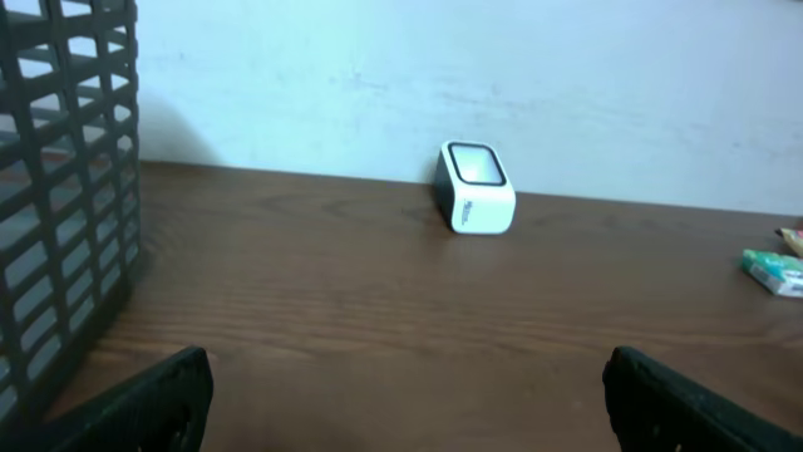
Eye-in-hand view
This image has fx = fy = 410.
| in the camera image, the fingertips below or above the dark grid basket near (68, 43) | below |
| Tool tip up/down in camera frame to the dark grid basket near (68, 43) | up |
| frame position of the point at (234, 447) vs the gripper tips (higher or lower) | lower |
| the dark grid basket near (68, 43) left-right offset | left 176 mm |
